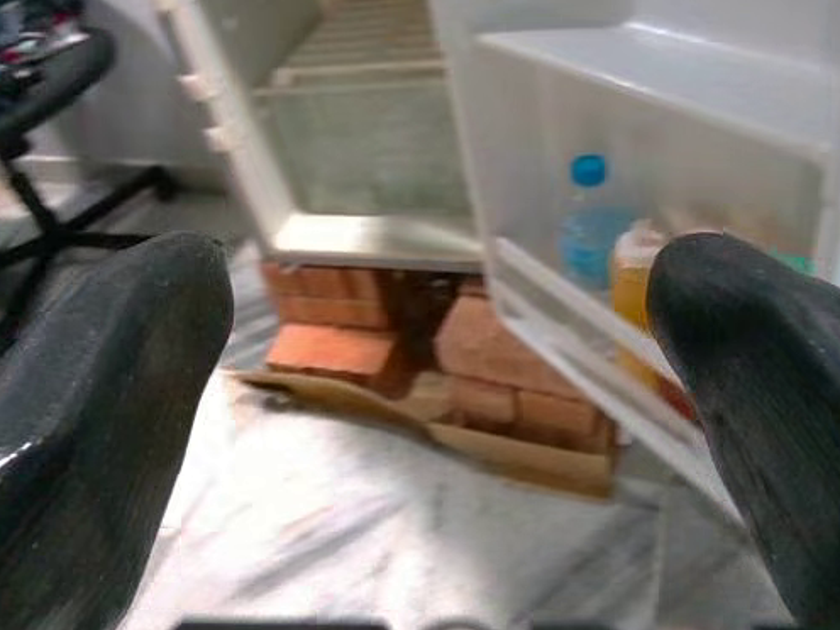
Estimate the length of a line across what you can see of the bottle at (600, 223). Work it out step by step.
Actual span ≈ 5.1 cm
Opposite edges: (566, 218), (626, 227)
Span in pixels = sqrt((626 - 566)^2 + (227 - 218)^2) = 61 px
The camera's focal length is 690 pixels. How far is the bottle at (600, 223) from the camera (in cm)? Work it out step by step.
Depth = focal length * actual span / span in pixels = 690 * 5.1 / 61 = 57.7 cm
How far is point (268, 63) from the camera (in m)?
0.974
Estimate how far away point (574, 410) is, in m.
0.850
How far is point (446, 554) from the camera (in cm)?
85.8
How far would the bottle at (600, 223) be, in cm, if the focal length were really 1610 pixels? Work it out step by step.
Depth = focal length * actual span / span in pixels = 1610 * 5.1 / 61 = 134.6 cm
